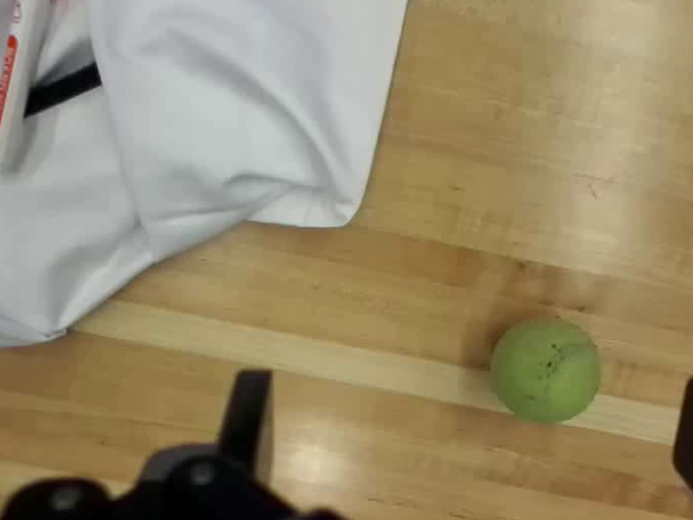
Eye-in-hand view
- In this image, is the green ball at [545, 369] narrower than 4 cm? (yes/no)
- No.
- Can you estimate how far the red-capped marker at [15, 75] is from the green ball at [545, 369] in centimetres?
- roughly 33.8 cm
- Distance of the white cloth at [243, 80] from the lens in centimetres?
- That's 40.4 cm.
